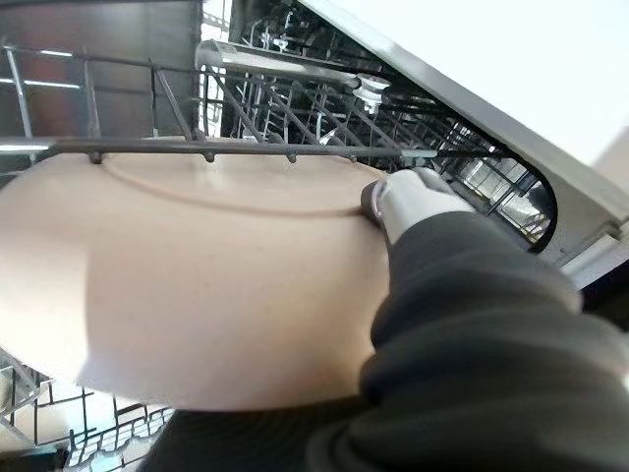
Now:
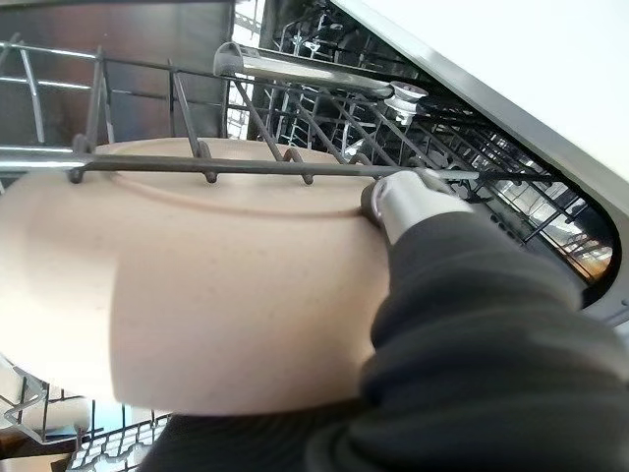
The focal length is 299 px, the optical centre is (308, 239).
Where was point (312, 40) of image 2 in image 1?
[280, 38]
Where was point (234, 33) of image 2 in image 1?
[203, 32]
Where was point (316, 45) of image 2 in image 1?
[284, 42]
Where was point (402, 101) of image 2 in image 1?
[369, 92]
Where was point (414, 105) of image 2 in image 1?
[379, 95]
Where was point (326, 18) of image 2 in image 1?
[292, 16]
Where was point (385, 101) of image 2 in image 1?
[353, 92]
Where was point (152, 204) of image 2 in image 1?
[162, 178]
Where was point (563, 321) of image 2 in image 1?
on the gripper
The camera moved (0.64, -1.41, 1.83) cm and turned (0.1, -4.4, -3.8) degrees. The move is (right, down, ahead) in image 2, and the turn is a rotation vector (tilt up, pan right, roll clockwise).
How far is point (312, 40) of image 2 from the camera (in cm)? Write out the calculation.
Same point in image 1: (280, 38)
Lens distortion: small
Without the rotation = (280, 38) rotated by (-0.1, 4.4, 3.8) degrees = (316, 39)
Shift in x = 316 − 312 = 4 px, too small to triangulate
Depth by eye ≈ 41.2 cm
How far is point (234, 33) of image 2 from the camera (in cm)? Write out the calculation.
Same point in image 1: (203, 32)
Lens distortion: small
Without the rotation = (203, 32) rotated by (-0.1, 4.4, 3.8) degrees = (242, 32)
Shift in x = 242 − 234 = 8 px, too small to triangulate
Depth by eye ≈ 38.5 cm
